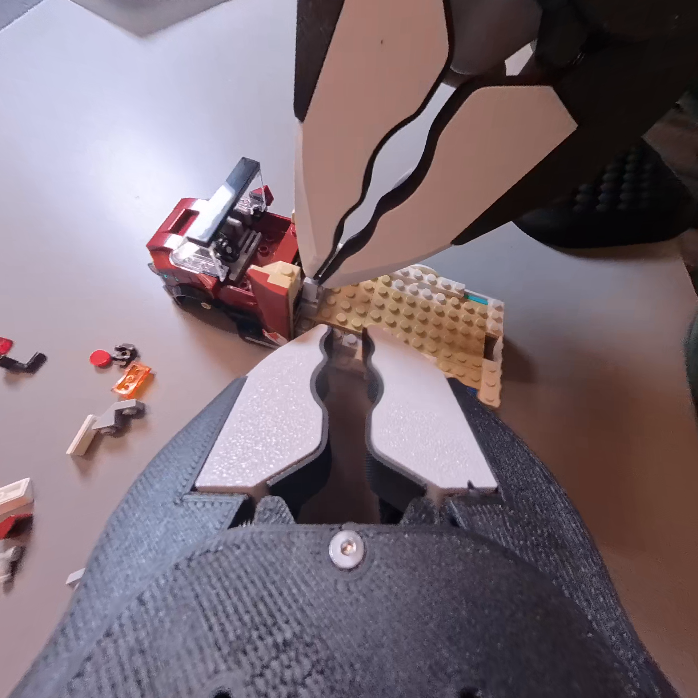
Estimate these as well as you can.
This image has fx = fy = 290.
The camera is separated from point (151, 128) by 8.2in.
For point (4, 625) versus point (467, 692), closer to the camera is point (467, 692).
Between point (685, 209) and point (335, 144), the one lying at greater depth is point (685, 209).
Seen from the camera, point (160, 409) lies at a depth of 5.4in.
The depth of point (281, 45) is 10.9in.
